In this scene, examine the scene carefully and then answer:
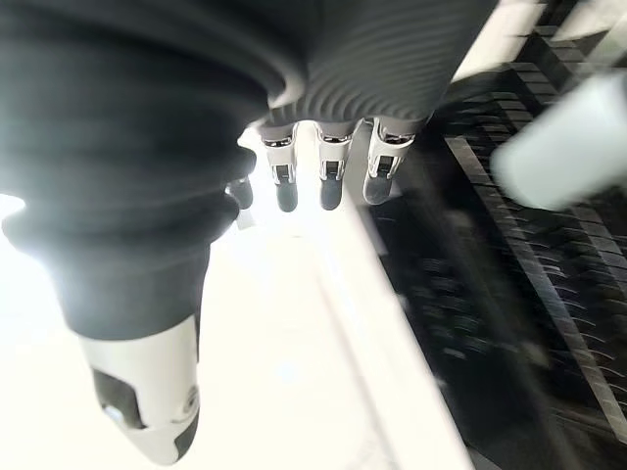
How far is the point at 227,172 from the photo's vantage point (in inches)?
2.39

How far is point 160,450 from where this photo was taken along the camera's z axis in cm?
7.4

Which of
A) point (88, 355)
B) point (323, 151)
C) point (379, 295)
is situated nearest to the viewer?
point (88, 355)

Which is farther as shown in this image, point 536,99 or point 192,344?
point 536,99

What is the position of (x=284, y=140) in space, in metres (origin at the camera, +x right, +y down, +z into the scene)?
(-0.006, -0.051, 0.141)

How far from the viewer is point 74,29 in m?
0.035

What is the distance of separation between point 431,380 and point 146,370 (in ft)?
1.158

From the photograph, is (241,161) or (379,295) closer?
(241,161)

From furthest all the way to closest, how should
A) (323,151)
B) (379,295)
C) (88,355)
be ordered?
1. (379,295)
2. (323,151)
3. (88,355)

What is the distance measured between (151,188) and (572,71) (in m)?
0.535

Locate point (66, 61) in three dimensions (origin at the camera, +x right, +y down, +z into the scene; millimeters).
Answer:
(-28, -23, 37)

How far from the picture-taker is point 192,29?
0.041 m

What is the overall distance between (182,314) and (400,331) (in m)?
0.323

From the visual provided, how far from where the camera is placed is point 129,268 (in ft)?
0.171

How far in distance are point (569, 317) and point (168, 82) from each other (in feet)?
1.670

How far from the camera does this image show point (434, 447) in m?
0.324

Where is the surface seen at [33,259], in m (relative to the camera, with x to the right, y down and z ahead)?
(-0.043, 0.001, 0.050)

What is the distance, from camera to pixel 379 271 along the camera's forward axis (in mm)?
362

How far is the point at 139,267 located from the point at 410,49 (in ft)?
0.237

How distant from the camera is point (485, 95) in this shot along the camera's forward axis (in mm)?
436

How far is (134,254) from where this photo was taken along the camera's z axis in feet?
0.169

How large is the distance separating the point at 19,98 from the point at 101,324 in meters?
0.037

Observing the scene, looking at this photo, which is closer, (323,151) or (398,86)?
(398,86)
